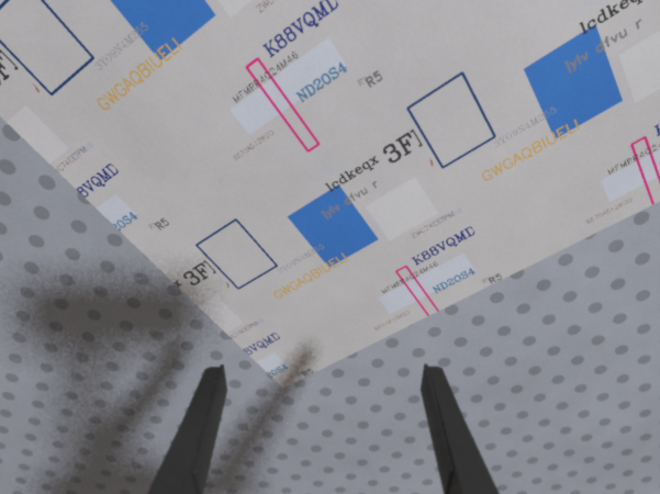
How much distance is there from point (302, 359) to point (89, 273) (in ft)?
0.312

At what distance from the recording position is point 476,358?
0.681ft

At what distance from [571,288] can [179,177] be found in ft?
0.521

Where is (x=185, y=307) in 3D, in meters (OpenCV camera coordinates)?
(-0.060, 0.025, 0.194)

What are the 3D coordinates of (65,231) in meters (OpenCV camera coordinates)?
(-0.100, -0.006, 0.176)

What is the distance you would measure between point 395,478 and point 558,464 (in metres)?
0.087

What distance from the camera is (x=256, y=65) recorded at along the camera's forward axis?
14.4cm

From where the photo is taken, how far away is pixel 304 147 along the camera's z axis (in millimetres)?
158

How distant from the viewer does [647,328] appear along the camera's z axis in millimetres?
198

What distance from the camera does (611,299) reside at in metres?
0.190

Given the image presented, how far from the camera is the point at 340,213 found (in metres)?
0.171

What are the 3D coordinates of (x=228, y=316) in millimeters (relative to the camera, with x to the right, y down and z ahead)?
(-43, 29, 196)

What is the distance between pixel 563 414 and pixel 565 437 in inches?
0.71

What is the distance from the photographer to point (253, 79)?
5.77 inches

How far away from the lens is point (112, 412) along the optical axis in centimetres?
22.7

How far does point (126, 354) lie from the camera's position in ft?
0.681
